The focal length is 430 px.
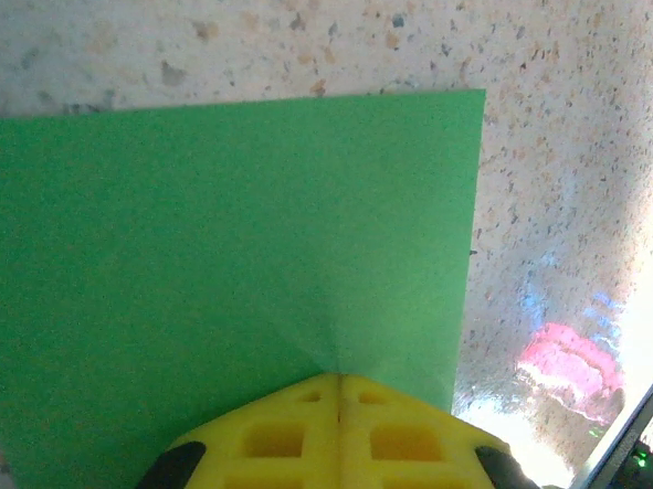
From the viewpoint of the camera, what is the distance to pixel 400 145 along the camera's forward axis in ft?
0.28

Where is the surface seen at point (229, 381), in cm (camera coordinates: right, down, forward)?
(-1.7, 2.4, 7.5)

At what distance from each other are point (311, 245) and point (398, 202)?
23 millimetres

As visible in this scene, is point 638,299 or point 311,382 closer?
point 311,382

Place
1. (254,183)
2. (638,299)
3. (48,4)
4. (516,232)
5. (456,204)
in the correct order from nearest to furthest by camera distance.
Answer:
(48,4), (254,183), (456,204), (516,232), (638,299)

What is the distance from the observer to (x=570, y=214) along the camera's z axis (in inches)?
5.98

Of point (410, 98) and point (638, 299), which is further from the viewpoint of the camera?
point (638, 299)

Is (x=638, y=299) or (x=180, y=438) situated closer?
(x=180, y=438)

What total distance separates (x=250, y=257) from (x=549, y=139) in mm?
101

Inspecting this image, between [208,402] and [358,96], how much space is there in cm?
5.9

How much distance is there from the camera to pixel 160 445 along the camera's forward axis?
71 mm

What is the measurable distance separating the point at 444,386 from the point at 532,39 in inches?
3.77

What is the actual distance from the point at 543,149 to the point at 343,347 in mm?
85

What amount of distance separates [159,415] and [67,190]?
38mm

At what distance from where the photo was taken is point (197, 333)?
0.07 meters

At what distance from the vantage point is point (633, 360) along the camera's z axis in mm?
303

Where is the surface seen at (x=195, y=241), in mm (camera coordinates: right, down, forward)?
(-19, 0, 63)

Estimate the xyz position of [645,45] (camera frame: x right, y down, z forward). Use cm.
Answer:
(11.5, -7.2, 15.1)

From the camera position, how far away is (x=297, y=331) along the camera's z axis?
81 mm

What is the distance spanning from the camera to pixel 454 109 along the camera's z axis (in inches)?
3.62

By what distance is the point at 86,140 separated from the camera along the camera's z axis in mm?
50

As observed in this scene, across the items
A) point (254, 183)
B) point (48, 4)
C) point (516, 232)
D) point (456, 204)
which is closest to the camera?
point (48, 4)

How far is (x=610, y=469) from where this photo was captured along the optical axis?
346 millimetres
